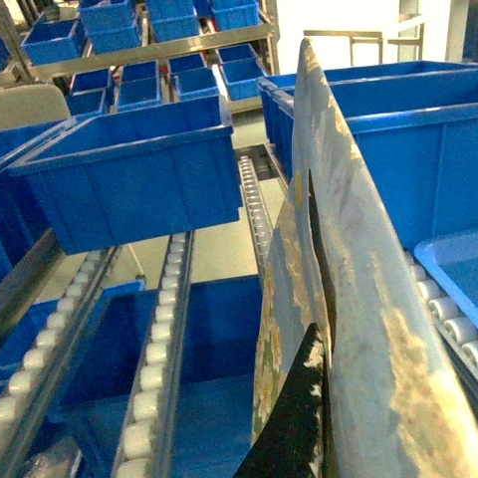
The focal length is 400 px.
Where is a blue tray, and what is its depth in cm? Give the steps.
Pixel: (98, 201)
Edges: (35, 195), (233, 154)
Size in pixels = sqrt((233 - 35)^2 + (195 - 154)^2) = 202 px
Physical size: about 31.4 cm
Distance = focal length * physical size / size in pixels = 400 * 31.4 / 202 = 62.2 cm
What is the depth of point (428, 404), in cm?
6.3
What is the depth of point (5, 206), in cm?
62.4
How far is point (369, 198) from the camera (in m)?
0.081
